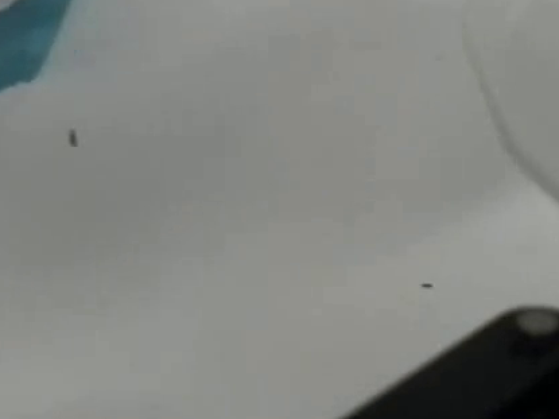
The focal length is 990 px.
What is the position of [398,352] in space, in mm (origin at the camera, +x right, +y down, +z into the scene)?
(41, 50, 349)

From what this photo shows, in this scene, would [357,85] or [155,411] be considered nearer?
[357,85]

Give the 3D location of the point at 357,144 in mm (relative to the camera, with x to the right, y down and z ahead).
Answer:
(26, -22, 337)

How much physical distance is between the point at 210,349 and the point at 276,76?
0.328ft

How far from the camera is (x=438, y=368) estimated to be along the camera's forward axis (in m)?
0.113

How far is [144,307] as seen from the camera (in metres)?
0.369

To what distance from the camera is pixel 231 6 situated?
1.108 feet

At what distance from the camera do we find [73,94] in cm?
35.8

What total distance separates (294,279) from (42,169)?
3.70 inches

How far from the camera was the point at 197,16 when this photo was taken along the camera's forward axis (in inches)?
13.45

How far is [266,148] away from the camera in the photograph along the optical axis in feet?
1.133

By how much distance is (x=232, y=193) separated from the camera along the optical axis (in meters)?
0.352

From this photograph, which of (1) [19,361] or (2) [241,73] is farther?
(1) [19,361]

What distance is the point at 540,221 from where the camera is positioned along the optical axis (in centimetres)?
32.7

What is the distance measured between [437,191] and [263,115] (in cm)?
6.4

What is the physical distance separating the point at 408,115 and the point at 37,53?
0.122m

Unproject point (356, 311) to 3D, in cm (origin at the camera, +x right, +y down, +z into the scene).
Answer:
(2.7, 3.6, 35.0)

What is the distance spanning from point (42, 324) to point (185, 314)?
2.00 inches

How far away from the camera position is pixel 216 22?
1.116 feet

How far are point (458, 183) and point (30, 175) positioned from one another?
14.7cm

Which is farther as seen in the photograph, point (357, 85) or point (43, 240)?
point (43, 240)
